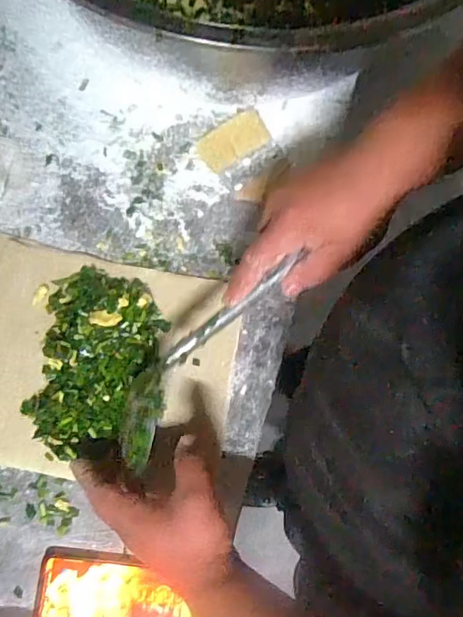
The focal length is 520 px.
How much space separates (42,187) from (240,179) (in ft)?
0.687

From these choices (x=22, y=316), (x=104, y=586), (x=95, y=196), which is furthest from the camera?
(x=95, y=196)

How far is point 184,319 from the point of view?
52.7 centimetres

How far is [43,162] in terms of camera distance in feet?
1.864

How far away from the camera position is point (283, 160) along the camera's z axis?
581 millimetres

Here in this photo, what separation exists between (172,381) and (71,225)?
19.8 centimetres

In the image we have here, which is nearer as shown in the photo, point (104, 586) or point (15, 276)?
point (104, 586)

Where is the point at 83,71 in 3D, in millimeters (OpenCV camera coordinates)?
(-166, -259, 607)

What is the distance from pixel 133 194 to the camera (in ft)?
1.873

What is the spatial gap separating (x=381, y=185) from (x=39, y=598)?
0.443 meters

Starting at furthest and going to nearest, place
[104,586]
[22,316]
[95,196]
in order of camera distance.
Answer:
1. [95,196]
2. [22,316]
3. [104,586]

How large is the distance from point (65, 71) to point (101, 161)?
11.5 cm

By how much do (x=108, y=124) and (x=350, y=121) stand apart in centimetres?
27.0

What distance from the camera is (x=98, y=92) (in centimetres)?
60.1

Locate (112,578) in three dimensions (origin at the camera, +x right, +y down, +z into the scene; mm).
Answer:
(-110, 249, 439)

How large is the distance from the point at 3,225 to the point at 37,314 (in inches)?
4.16

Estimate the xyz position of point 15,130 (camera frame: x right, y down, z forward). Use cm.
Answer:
(-23.5, -18.9, 57.5)

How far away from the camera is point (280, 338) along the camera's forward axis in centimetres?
54.3

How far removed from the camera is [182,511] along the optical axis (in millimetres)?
354

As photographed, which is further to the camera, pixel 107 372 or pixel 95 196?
pixel 95 196

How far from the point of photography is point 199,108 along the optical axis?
0.610 meters

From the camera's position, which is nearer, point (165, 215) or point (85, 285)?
point (85, 285)

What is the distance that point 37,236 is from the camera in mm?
539
